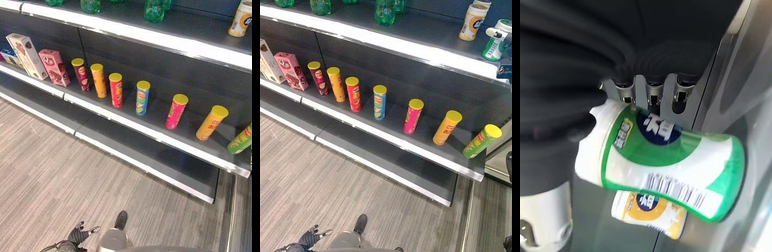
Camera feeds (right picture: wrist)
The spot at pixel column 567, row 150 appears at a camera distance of 7 cm.
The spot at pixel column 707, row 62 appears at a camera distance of 8 cm.
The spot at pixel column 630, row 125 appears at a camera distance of 11 cm.
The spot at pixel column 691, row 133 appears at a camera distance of 11 cm.
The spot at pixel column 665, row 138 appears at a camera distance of 11 cm.
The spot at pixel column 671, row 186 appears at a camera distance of 10 cm.
